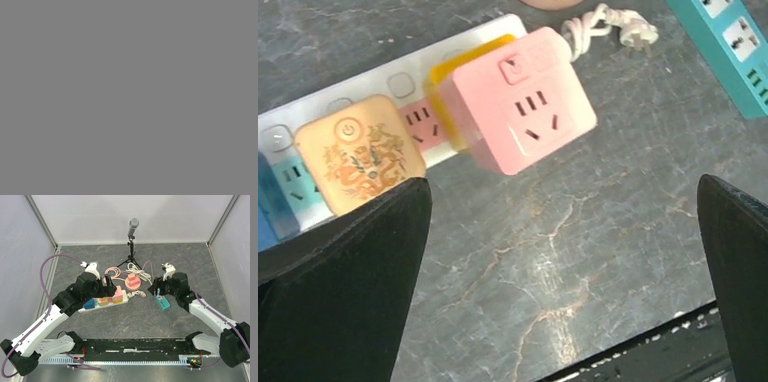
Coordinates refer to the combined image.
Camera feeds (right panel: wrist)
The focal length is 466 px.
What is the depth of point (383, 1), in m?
0.351
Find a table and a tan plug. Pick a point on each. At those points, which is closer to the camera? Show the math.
Table: at (665, 194), depth ~ 43.1 cm
Tan plug: at (358, 153), depth ~ 25.6 cm
Depths: 25.6 < 43.1
Closer to the camera: tan plug
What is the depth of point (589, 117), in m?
0.247
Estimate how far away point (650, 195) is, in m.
0.425
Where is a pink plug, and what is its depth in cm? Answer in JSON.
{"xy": [519, 113], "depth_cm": 23.2}
